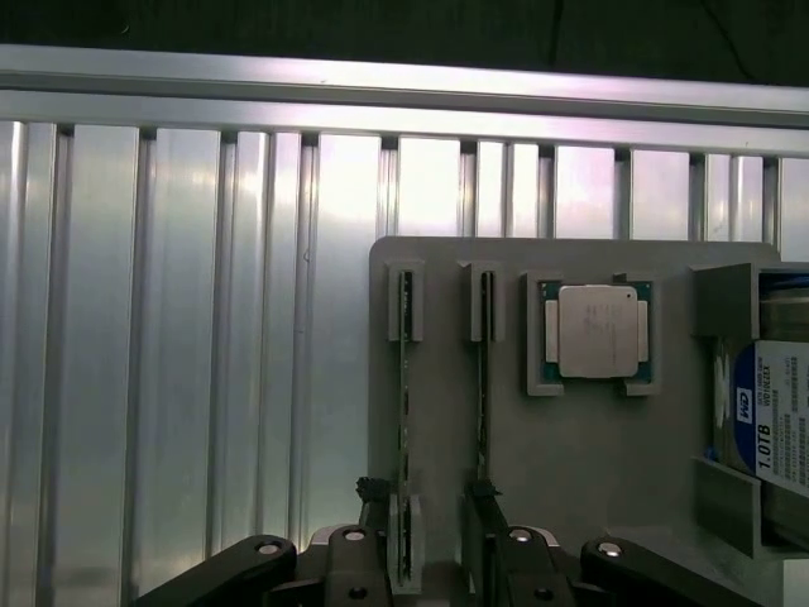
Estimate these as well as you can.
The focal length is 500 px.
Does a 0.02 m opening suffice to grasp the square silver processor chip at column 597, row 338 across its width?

no

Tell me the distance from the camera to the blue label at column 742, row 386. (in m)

roughly 0.220 m

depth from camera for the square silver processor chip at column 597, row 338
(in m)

roughly 0.229 m

